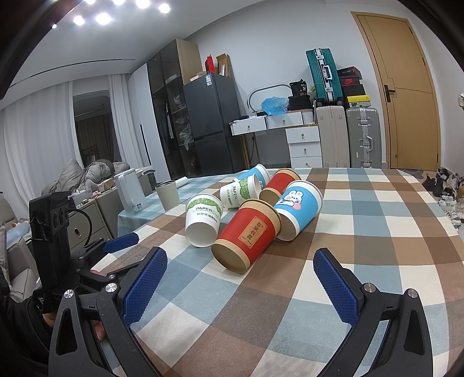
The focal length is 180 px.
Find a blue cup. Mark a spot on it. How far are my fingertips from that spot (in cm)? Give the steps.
Where the fingertips would meet: pixel (239, 248), depth ≈ 12.9 cm
Blue cup: pixel (300, 203), depth ≈ 27.6 cm
Ahead = object depth - fingertip depth = 27.6 - 12.9 = 14.7 cm
Right of the fingertips ≈ 9.9 cm
Down from the fingertips ≈ -3.0 cm
Distance = √(ahead² + right² + down²) = √(14.7² + 9.9² + (-3.0)²) = 18.0 cm
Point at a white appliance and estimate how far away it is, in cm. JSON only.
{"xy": [129, 189], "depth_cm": 88.0}
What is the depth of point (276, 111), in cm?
194.9
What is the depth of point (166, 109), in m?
3.10
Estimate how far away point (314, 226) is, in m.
0.30
